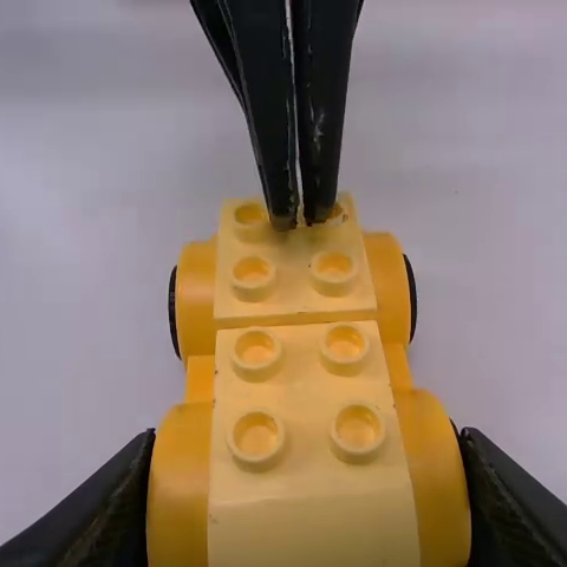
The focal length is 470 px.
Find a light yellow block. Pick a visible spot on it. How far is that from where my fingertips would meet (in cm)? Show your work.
Where the fingertips would meet: at (312, 458), depth ≈ 9.5 cm
Light yellow block: at (311, 487), depth ≈ 7.6 cm
Ahead = object depth − fingertip depth = 7.6 − 9.5 = -1.9 cm
Right of the fingertips ≈ 0.0 cm
Down from the fingertips ≈ -0.2 cm
Total distance = √(ahead² + right² + down²) = √((-1.9)² + 0.0² + (-0.2)²) = 1.9 cm
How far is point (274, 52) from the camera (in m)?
0.077
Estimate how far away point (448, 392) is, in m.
0.123
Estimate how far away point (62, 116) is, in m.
0.221
